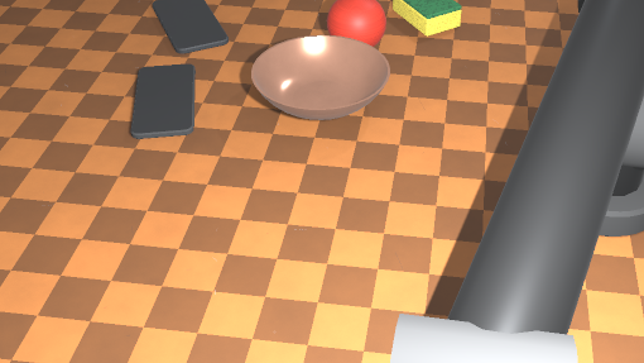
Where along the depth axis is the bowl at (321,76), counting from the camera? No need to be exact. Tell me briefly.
Around 1077 mm.

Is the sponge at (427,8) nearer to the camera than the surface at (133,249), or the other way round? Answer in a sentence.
The surface at (133,249) is nearer.

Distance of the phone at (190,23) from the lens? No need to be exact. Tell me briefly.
Depth: 1187 mm.

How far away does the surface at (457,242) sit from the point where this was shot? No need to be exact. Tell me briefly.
841 mm, roughly.

